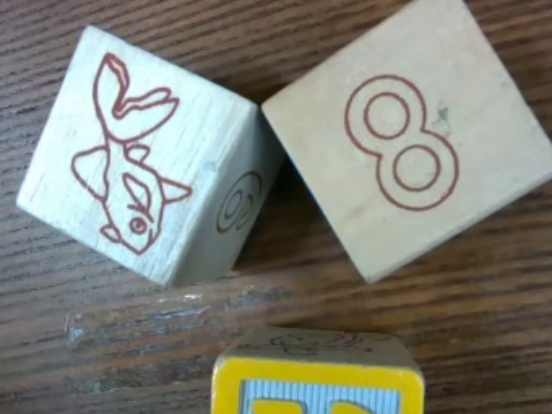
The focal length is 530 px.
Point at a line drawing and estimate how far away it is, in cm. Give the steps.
Location: (132, 192)
Opposite edges: (112, 242), (157, 87)
Apparent size = √((157 − 112)² + (242 − 87)²) = 161 px
Real size ≈ 2.4 cm
Depth = focal length × real size / apparent size = 530 × 2.4 / 161 = 7.9 cm
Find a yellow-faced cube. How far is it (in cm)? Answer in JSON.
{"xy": [315, 413], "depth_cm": 7.2}
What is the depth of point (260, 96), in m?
0.104
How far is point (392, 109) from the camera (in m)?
0.070
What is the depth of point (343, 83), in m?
0.071
